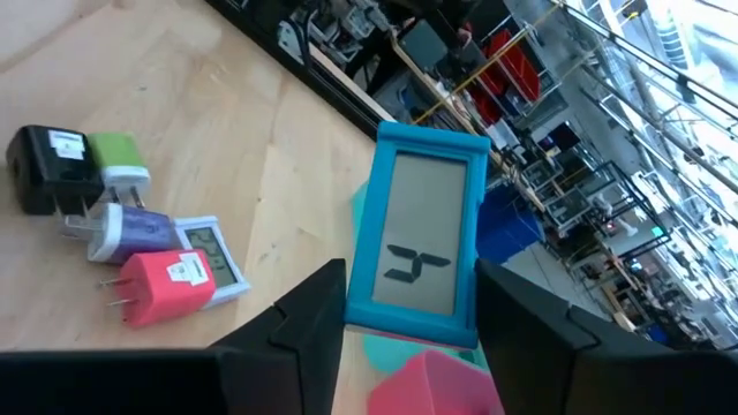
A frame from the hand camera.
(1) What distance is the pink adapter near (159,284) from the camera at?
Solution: 20.0 cm
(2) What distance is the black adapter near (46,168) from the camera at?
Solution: 19.0 cm
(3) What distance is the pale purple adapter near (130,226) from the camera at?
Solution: 21.0 cm
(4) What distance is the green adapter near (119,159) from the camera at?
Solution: 22.8 cm
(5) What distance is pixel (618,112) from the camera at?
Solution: 467.6 cm
